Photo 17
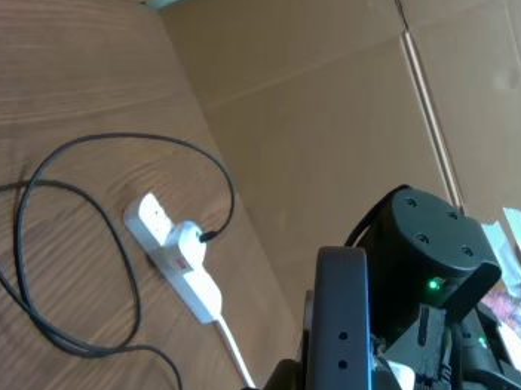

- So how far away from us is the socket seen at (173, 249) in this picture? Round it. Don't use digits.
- Sixty-two centimetres.
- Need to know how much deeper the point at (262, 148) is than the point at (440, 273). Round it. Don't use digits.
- Eighty centimetres.
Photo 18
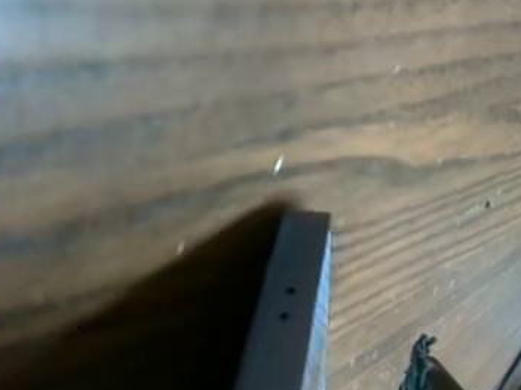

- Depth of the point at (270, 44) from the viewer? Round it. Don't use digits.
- Six centimetres.
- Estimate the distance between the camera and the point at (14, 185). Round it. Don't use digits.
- Five centimetres.
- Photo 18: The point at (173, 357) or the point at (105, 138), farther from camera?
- The point at (173, 357).
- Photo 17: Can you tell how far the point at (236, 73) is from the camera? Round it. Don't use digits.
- Ninety-eight centimetres.
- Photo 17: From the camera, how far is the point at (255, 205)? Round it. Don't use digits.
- One hundred six centimetres.
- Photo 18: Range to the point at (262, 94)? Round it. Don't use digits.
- Seven centimetres.
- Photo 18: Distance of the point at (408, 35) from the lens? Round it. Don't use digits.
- Eight centimetres.
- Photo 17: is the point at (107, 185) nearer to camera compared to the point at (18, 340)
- Nope.
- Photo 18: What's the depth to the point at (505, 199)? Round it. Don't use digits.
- Sixteen centimetres.
